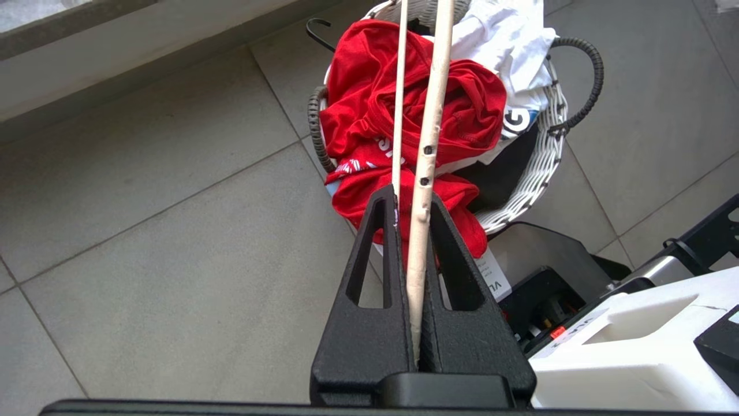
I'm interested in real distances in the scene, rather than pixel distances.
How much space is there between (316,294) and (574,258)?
513 mm

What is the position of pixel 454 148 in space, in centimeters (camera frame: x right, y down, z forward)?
(11.0, -7.9, 49.2)

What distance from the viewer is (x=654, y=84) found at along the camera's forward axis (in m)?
1.056

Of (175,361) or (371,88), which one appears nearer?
(371,88)

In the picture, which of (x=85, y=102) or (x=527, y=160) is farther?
(x=85, y=102)

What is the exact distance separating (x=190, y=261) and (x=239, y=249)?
0.097m

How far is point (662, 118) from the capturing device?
1.058 meters

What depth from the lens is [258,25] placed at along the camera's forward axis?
78.5 centimetres

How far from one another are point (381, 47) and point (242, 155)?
1.400ft

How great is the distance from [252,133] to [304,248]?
0.269 metres

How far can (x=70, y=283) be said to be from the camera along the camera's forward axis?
28.49 inches

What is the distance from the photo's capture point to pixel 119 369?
73.4cm

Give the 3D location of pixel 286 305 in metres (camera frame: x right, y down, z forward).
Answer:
(-0.175, 0.204, 0.809)

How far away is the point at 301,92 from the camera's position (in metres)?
0.838

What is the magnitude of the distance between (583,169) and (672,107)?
356 mm

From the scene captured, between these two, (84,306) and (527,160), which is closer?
(527,160)

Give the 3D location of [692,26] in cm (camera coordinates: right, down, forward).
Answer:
(93.6, -52.6, 109.6)

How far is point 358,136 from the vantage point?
45.6 centimetres

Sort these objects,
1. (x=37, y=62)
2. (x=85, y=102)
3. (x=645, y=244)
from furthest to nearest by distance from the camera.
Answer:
(x=645, y=244) → (x=85, y=102) → (x=37, y=62)

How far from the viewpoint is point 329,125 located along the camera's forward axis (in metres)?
0.469

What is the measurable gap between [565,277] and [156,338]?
784mm

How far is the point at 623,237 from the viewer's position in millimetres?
1011

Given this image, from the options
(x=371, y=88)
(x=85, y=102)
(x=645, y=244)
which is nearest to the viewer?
(x=371, y=88)
